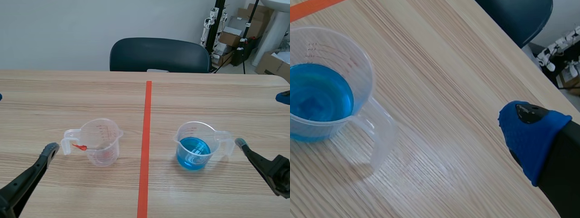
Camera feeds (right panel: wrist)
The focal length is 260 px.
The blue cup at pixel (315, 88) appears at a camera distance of 27 cm.
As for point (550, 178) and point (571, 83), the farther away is point (571, 83).
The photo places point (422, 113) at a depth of 35 cm.
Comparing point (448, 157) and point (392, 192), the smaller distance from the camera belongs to point (392, 192).
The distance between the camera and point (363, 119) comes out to 22 cm.
